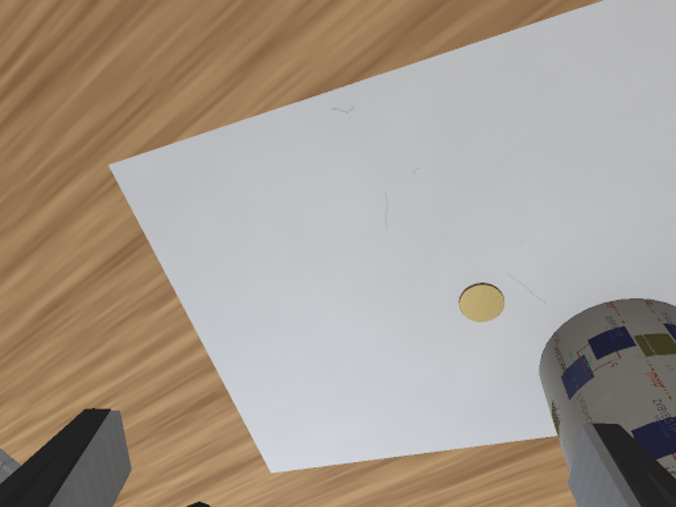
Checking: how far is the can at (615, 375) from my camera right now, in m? 0.194 m
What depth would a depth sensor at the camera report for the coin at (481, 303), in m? 0.240 m
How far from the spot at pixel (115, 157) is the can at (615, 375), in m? 0.226 m
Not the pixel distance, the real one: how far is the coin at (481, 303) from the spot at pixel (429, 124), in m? 0.086 m
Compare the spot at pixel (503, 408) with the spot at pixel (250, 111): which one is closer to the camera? The spot at pixel (250, 111)
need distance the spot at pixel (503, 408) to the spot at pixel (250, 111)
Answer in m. 0.192 m
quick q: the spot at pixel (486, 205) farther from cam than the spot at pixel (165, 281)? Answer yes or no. No
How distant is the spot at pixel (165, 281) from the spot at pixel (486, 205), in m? 0.159 m
